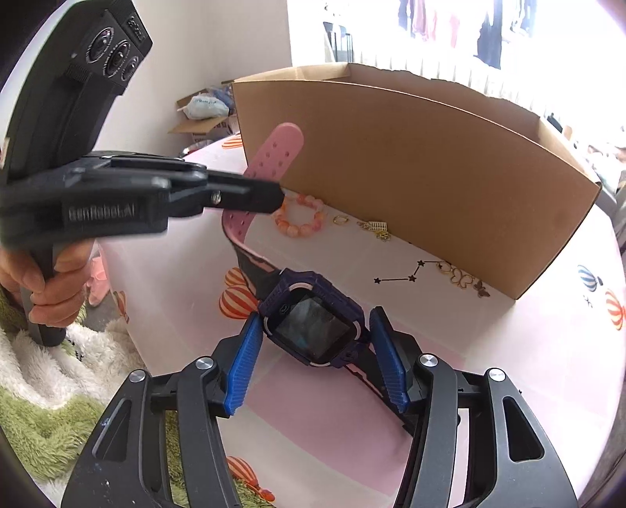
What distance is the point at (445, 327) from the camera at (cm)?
15 centimetres
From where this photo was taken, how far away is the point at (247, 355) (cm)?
9 centimetres
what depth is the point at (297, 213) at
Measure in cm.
23 centimetres
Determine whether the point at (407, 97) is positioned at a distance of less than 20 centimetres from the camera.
yes
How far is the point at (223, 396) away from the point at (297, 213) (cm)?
19 centimetres
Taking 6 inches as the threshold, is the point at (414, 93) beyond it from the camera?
yes
